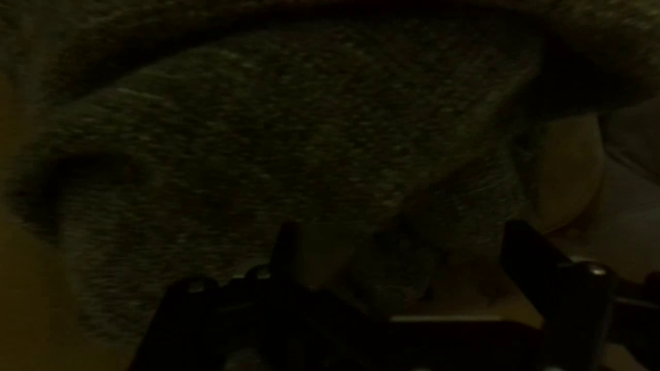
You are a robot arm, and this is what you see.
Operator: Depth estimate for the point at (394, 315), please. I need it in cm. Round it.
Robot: 29 centimetres
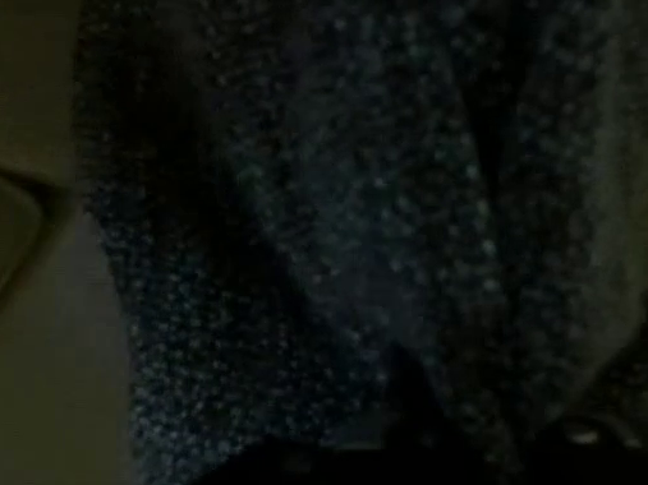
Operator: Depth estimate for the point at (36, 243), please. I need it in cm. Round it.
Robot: 57 centimetres
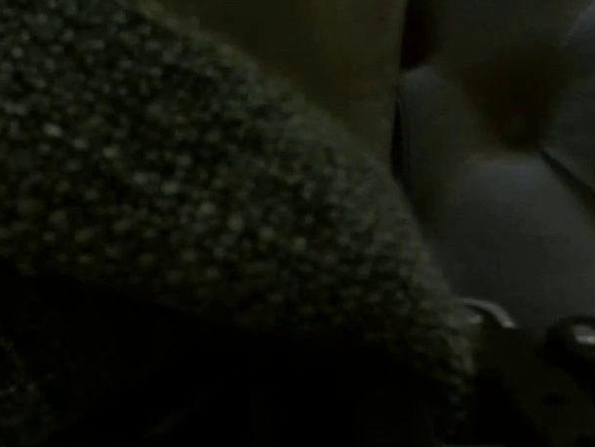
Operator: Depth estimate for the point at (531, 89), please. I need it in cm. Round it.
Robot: 43 centimetres
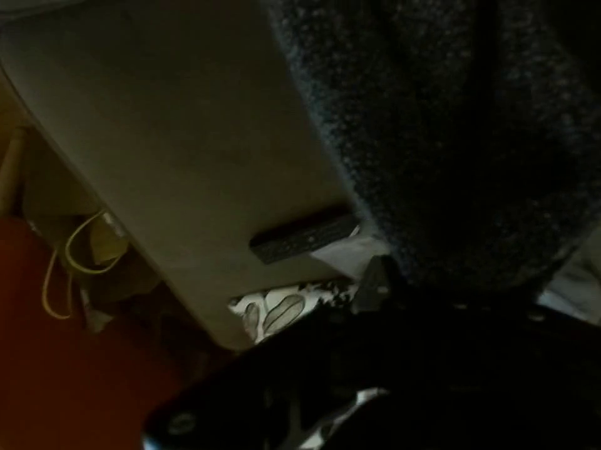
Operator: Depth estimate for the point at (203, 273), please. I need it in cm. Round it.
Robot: 77 centimetres
